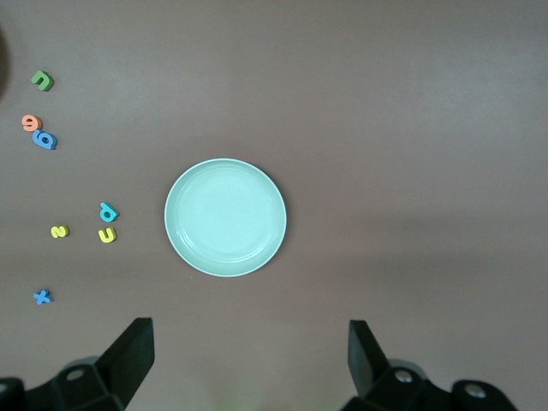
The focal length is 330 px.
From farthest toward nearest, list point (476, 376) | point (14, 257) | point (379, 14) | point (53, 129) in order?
point (476, 376) → point (14, 257) → point (53, 129) → point (379, 14)

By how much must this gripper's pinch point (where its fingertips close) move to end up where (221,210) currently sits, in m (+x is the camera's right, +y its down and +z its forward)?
(-0.081, -0.054, 0.392)

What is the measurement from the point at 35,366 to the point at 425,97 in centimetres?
85.1

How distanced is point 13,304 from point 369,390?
72.1cm

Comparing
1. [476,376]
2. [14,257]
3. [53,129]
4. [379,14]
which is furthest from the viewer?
[476,376]

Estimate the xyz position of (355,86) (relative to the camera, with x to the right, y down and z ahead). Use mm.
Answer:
(126, -191, 523)

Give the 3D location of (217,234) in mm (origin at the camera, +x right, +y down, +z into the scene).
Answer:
(-101, 46, 565)

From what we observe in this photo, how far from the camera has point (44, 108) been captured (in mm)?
532

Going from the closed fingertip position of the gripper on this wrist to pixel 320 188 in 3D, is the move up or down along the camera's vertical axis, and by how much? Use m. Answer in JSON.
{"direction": "up", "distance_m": 0.090}

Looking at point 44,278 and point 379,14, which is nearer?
point 379,14

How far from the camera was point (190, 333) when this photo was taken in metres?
0.610

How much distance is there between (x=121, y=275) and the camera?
0.589 m

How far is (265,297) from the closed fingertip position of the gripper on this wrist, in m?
0.443

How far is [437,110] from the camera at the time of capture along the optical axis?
0.529 meters

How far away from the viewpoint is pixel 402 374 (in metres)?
0.104

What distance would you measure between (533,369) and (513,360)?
0.136 feet

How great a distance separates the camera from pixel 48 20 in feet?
1.660

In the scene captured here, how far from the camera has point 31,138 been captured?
54.1 cm

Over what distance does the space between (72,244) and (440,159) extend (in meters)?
0.647

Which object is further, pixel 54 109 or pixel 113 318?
pixel 113 318

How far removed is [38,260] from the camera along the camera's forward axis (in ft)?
1.917

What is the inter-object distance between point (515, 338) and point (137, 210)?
0.721 m

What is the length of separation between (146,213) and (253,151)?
21.1 centimetres

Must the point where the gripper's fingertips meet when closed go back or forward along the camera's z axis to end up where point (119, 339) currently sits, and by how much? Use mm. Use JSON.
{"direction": "back", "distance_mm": 36}

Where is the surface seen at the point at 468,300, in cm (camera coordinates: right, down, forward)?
(34.8, 16.8, 59.3)

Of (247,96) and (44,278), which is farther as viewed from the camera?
(44,278)

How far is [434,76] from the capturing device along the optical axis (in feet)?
1.703
